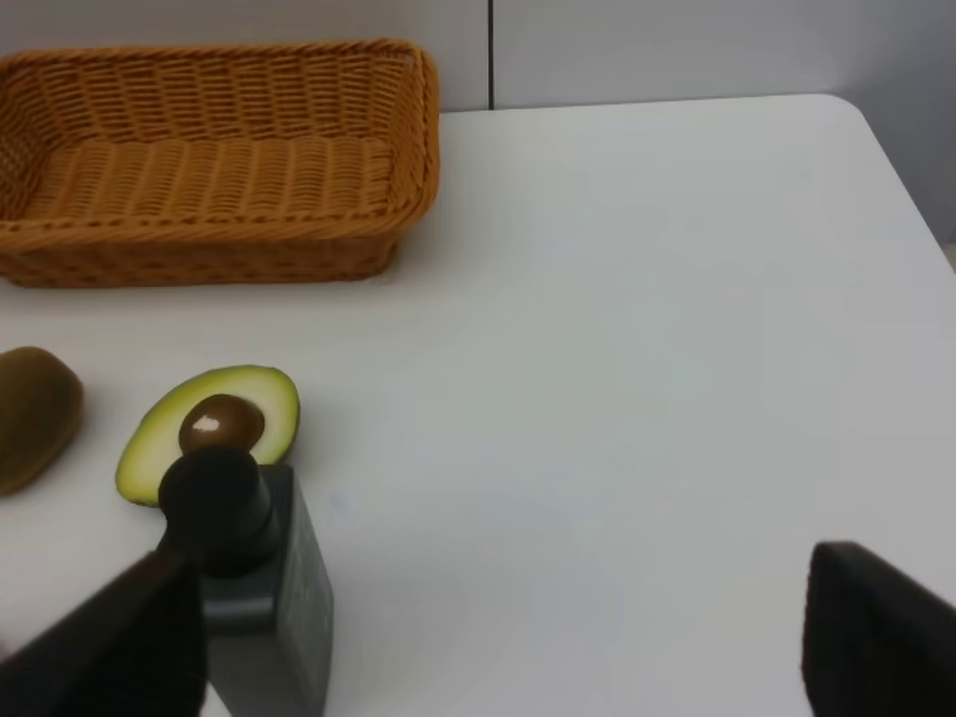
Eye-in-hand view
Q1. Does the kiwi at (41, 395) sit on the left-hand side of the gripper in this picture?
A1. Yep.

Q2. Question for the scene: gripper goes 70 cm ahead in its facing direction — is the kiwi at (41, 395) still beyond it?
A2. Nope.

